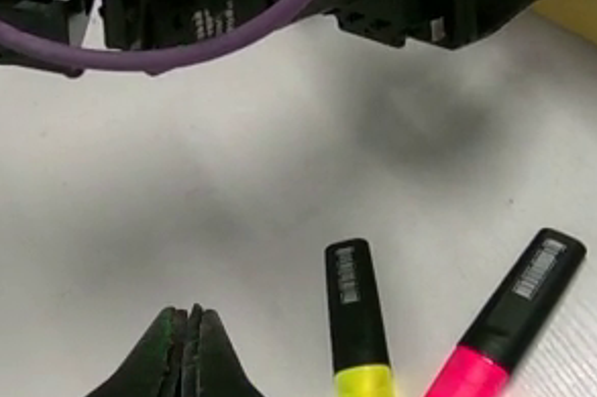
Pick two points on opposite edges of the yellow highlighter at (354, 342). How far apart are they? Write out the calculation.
True span ~ 2.5 cm
Edges: (333, 346), (385, 338)
Apparent span = sqrt((385 - 333)**2 + (346 - 338)**2) = 53 px
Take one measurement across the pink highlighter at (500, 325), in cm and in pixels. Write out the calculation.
True span ~ 2.6 cm
Edges: (480, 312), (530, 345)
Apparent span = sqrt((530 - 480)**2 + (345 - 312)**2) = 60 px
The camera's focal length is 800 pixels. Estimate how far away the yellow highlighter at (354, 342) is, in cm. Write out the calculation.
Depth = focal length * true span / apparent span = 800 * 2.5 / 53 = 37.7 cm
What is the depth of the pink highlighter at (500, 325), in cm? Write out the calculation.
Depth = focal length * true span / apparent span = 800 * 2.6 / 60 = 34.7 cm
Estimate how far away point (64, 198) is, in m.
0.535
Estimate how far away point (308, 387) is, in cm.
40.1
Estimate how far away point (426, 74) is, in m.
0.465
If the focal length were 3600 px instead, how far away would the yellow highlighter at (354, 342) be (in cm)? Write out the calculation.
Depth = focal length * true span / apparent span = 3600 * 2.5 / 53 = 169.8 cm
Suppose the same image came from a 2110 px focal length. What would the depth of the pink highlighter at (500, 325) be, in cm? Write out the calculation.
Depth = focal length * true span / apparent span = 2110 * 2.6 / 60 = 91.4 cm
